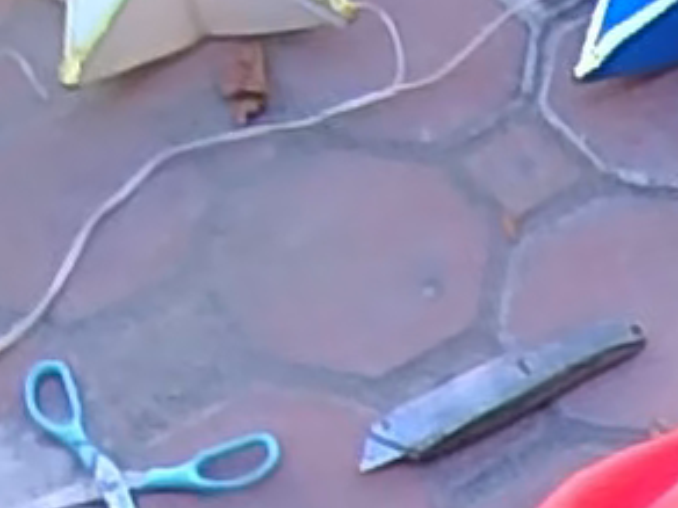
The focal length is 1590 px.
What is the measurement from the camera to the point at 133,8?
3.017 feet

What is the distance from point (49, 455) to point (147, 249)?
0.139m

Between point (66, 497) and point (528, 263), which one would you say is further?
point (528, 263)

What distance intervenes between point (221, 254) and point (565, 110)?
22.0 centimetres

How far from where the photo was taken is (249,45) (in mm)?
957

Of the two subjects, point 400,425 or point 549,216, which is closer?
point 400,425

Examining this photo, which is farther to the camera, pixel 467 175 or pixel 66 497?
pixel 467 175

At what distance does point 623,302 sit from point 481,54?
180 mm

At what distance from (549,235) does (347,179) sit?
12.0 cm

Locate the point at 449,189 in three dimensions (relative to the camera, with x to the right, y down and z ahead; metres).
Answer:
(0.062, -0.036, 0.886)

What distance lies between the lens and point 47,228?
2.942ft

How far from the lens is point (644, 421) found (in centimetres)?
82.0

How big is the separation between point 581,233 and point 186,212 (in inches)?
8.72

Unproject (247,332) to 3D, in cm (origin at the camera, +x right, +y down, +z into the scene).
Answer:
(-4.7, 4.1, 84.2)

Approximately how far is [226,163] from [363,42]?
0.110m

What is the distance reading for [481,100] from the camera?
0.927m

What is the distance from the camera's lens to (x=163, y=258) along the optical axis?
34.58 inches

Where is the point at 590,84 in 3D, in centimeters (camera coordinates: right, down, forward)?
(14.6, -9.8, 91.1)

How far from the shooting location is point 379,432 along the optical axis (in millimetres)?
778

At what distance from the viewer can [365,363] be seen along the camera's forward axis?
0.828m

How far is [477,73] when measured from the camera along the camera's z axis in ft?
3.081
